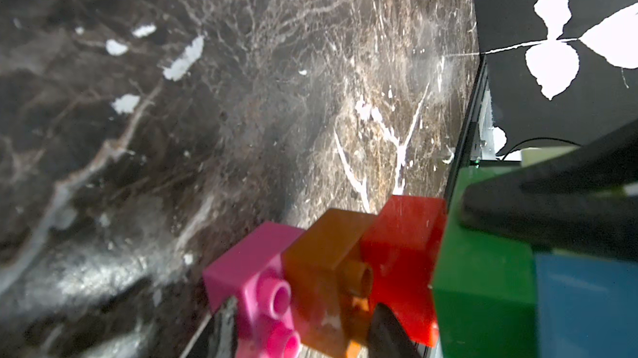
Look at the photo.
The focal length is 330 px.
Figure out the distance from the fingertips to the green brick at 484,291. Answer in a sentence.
The Euclidean distance from the gripper fingertips to the green brick at 484,291 is 5.3 centimetres.
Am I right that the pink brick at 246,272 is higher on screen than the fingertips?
Yes.
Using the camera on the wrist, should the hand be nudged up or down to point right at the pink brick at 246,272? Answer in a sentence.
In image space, the end effector points at the pink brick at 246,272 after moving up.
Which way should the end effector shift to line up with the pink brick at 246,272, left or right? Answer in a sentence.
Compared with the jaws, the pink brick at 246,272 is off to the left.
